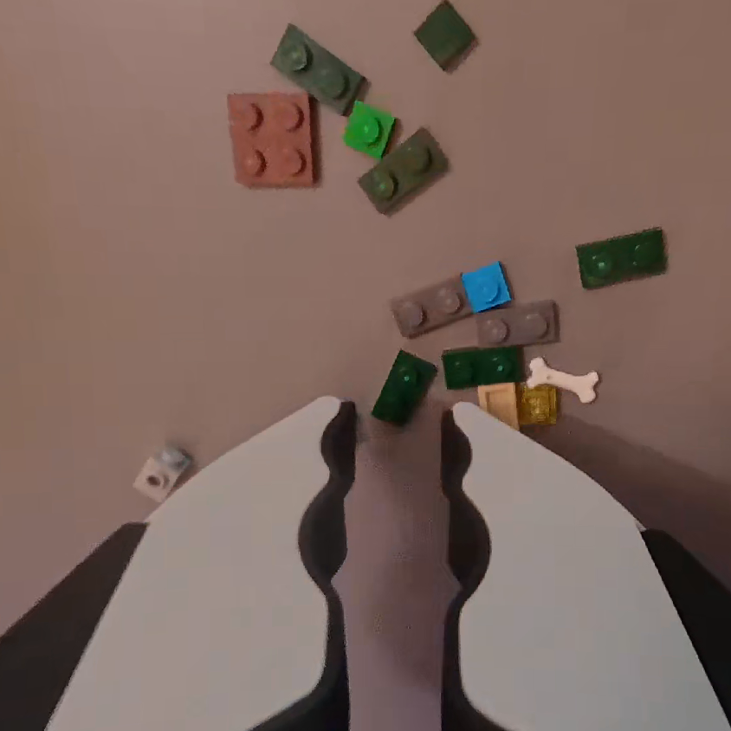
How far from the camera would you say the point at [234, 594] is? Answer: 3.2 in
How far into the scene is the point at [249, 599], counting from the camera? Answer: 3.1 in
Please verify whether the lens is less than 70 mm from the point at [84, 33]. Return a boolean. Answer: False
